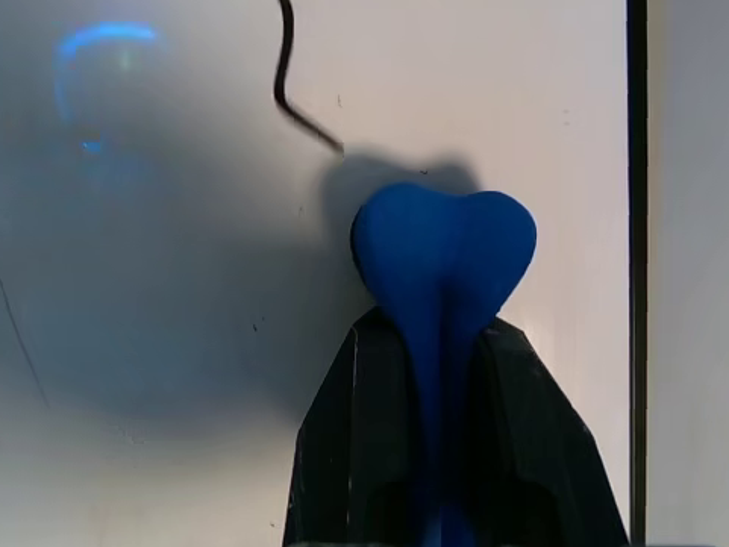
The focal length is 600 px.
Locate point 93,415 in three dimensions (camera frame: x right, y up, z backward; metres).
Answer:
(-0.059, -0.031, -0.130)

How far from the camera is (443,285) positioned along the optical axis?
11.3 centimetres

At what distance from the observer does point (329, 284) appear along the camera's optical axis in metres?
0.141

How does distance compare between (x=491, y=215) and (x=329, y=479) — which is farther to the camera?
(x=491, y=215)

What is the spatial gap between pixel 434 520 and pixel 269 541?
6.3 centimetres

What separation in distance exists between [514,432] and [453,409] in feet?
0.073

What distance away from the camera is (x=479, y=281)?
113 mm

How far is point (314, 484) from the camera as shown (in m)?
0.080

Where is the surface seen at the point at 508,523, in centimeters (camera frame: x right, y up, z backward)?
(2.1, -3.6, -8.4)

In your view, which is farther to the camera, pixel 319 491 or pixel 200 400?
pixel 200 400

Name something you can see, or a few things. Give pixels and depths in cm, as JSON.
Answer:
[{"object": "blue eraser", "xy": [443, 250], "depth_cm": 11.4}]

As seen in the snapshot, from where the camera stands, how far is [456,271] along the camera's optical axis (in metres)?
0.113

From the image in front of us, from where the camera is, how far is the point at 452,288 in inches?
4.44

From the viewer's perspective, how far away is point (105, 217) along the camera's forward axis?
0.123 meters

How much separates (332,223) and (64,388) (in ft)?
0.221

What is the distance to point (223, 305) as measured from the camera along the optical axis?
13.4 centimetres

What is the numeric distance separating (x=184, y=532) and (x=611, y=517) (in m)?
0.104
